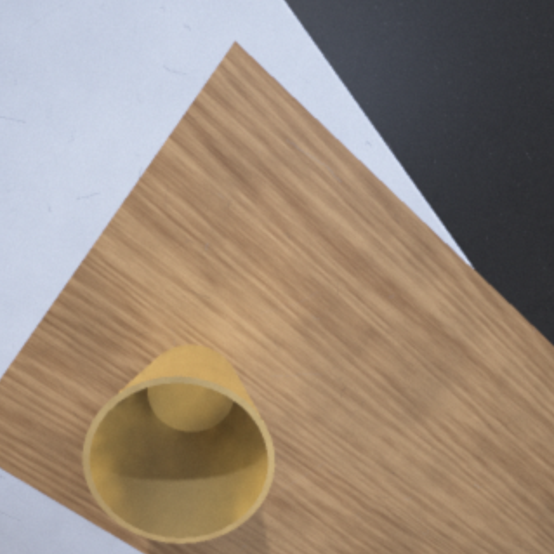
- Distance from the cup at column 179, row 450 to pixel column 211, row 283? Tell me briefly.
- It comes to 3.9 inches.
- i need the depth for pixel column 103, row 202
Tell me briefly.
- About 9.8 inches from the camera.
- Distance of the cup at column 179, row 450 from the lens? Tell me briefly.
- 9.8 inches, roughly.
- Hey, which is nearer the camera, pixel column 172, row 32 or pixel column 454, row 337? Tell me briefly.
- Should be pixel column 172, row 32.
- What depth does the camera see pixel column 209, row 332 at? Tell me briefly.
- Looks like 10.4 inches.
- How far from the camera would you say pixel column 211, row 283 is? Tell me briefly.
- That's 10.3 inches.
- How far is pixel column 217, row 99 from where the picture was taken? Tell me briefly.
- Pixel column 217, row 99 sits about 9.8 inches away.
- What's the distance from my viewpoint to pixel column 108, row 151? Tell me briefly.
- 9.6 inches, roughly.
